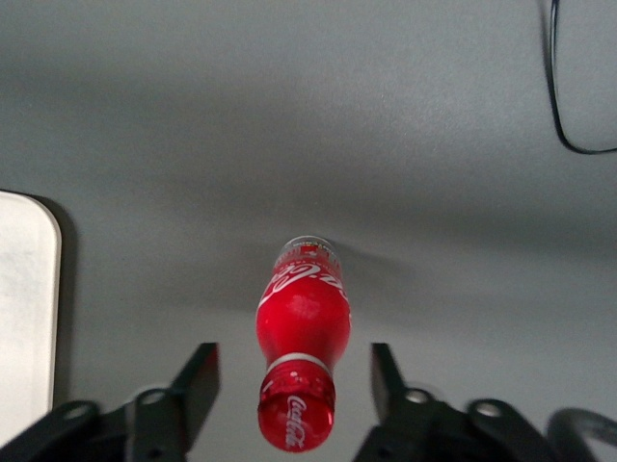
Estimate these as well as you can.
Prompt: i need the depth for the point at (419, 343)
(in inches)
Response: 12.4in

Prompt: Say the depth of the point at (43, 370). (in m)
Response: 0.322m

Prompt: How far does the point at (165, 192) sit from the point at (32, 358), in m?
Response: 0.192m

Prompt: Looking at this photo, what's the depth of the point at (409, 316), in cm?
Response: 31.1cm

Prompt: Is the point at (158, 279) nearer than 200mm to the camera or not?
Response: Nope

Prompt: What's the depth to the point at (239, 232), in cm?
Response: 30.0cm

